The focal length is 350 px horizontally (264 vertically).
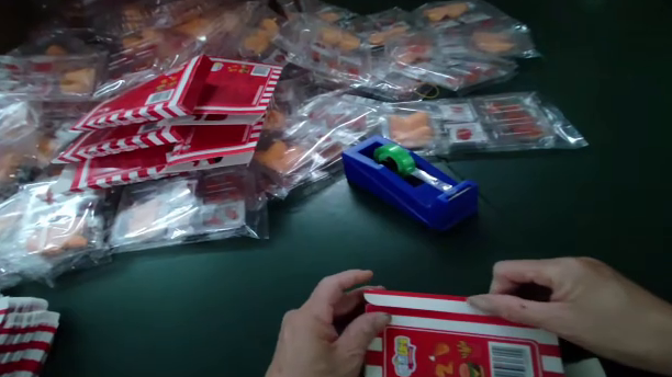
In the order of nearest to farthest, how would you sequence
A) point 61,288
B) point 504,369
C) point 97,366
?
1. point 504,369
2. point 97,366
3. point 61,288

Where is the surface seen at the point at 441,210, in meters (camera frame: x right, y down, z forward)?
(0.101, 0.029, 0.370)

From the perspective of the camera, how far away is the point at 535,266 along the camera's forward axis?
26.3 centimetres

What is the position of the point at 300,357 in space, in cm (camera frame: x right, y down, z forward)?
(-2.5, 15.1, 23.1)

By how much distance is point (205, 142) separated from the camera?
0.441 m

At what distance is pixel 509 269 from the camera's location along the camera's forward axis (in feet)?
0.905

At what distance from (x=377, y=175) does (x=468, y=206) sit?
0.099 meters

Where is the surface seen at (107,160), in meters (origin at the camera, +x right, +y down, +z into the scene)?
(-0.348, -0.057, 0.476)

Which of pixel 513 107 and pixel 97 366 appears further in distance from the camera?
pixel 513 107

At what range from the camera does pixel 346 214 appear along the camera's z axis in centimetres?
44.5

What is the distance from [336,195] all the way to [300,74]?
1.056ft

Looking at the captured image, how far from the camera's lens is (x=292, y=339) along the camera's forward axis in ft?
0.788

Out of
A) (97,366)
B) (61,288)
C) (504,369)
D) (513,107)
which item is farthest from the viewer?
(513,107)

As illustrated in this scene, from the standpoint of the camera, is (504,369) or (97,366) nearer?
(504,369)

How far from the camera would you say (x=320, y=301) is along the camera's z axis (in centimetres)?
25.4

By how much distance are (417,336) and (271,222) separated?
235mm

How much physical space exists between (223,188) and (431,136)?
29.4 centimetres

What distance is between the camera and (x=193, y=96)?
1.372 feet

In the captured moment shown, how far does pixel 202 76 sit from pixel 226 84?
0.147 feet

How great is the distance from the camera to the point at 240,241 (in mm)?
422

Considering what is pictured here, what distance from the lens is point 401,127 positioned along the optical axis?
20.08 inches

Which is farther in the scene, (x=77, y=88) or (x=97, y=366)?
(x=77, y=88)

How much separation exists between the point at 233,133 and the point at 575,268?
0.380 m
